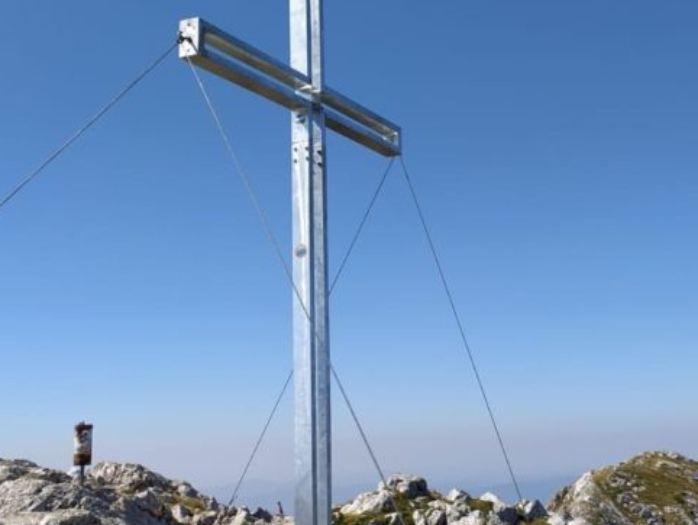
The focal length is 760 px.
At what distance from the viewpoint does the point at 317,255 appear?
14.5 meters

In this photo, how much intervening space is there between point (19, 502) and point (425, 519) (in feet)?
93.8

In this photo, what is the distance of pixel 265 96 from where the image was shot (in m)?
14.5

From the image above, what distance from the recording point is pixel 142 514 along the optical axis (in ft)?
67.1

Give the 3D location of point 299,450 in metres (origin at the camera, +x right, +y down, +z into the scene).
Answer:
(-0.82, 3.35, 13.95)

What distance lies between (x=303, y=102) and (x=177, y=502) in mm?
16046

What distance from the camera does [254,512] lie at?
82.5 ft

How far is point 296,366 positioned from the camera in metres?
14.2

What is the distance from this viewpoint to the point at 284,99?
48.4 ft

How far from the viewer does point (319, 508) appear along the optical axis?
13.9 metres

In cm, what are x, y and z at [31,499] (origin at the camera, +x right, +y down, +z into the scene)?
(-815, 616, 2129)

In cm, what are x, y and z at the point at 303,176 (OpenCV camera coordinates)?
(-80, -166, 1467)

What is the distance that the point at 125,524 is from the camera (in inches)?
737

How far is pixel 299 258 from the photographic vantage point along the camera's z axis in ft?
47.5
